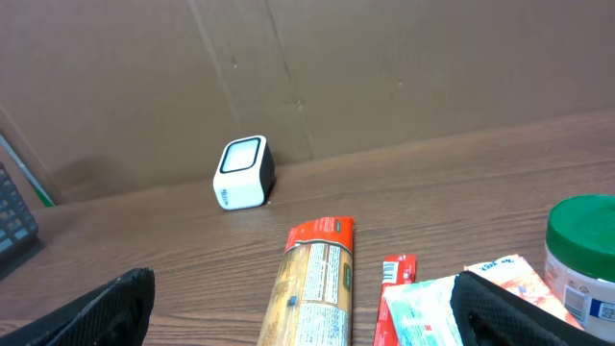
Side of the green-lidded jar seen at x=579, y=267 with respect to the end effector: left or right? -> Right, that's it.
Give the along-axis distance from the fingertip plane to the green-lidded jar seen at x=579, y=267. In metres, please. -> 0.087 m or so.
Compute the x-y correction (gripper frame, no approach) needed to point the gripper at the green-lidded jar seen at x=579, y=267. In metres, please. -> It's 0.179 m to the right and 0.069 m down in the gripper's frame.
